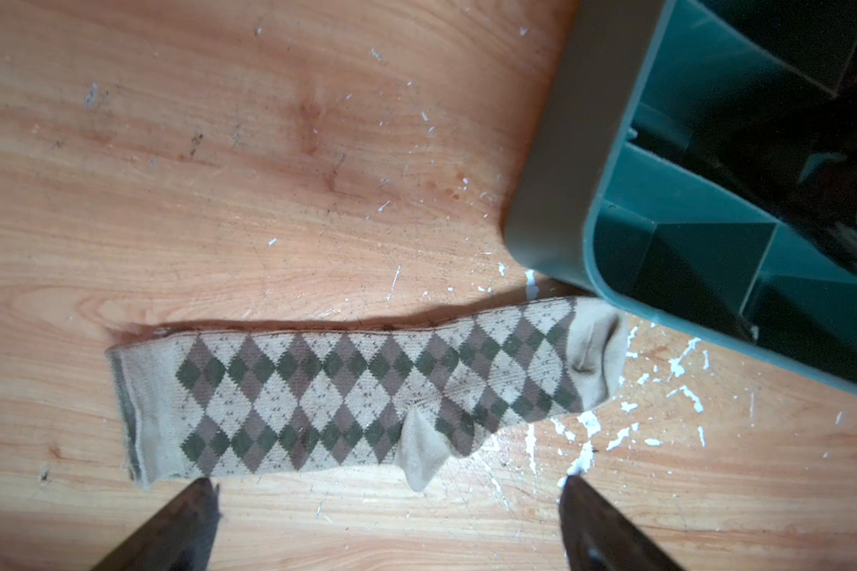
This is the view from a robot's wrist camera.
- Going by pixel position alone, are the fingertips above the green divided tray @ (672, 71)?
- No
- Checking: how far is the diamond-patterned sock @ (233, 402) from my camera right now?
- 20.0 centimetres
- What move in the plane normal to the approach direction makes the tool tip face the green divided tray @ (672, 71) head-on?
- Right: 16.0 centimetres and up: 10.6 centimetres
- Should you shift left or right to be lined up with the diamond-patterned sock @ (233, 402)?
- Left
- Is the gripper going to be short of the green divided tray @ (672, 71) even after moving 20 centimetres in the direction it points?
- No
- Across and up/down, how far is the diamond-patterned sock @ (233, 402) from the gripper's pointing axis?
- Left: 8.5 centimetres and down: 5.2 centimetres
